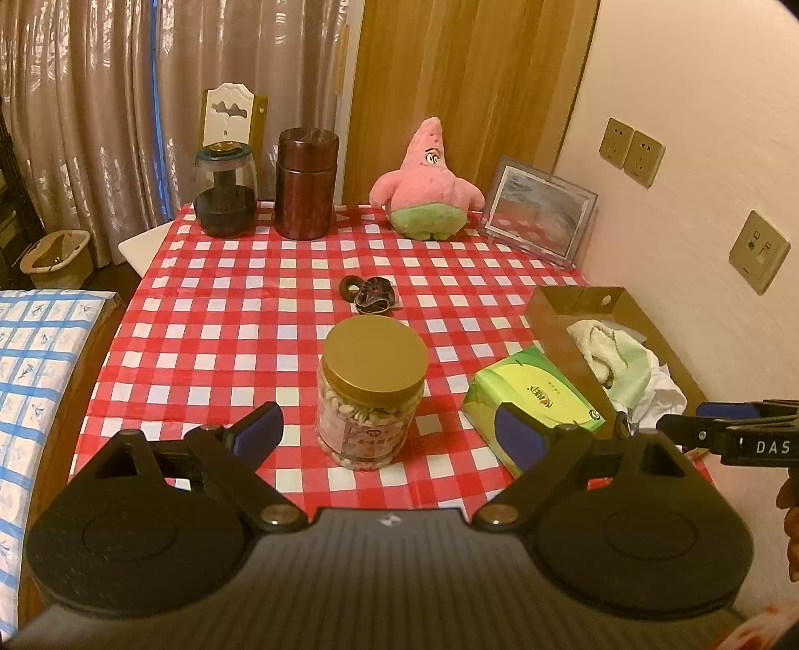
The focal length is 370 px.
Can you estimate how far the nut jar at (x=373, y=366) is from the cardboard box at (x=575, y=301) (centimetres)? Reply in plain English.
The vector from the cardboard box at (x=575, y=301) to the nut jar at (x=373, y=366) has a length of 43.9 cm.

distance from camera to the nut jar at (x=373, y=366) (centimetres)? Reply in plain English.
Seen from the camera, the nut jar at (x=373, y=366) lies at a depth of 30.5 cm.

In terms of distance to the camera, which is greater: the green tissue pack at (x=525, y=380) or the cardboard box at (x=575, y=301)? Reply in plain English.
In this photo, of the green tissue pack at (x=525, y=380) and the cardboard box at (x=575, y=301), the more distant one is the cardboard box.

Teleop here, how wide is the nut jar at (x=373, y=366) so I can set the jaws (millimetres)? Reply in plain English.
Width-wise, the nut jar at (x=373, y=366) comes in at 91 mm.

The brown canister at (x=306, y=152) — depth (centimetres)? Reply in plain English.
Seen from the camera, the brown canister at (x=306, y=152) lies at a depth of 56.8 cm.

